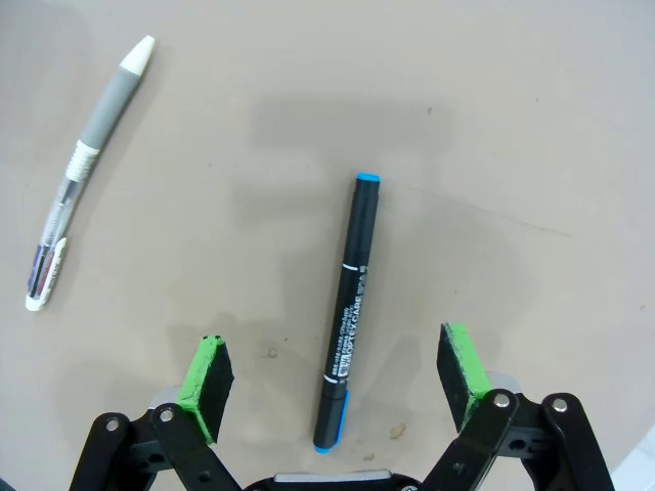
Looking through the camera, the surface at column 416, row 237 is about fifteen centimetres away.
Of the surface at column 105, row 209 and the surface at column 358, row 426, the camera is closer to the surface at column 105, row 209.
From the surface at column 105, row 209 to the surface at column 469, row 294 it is sixteen centimetres.
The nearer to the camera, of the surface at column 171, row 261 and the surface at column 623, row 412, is the surface at column 171, row 261.
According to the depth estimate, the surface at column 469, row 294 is sixteen centimetres from the camera.
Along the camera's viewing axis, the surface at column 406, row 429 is seventeen centimetres out.
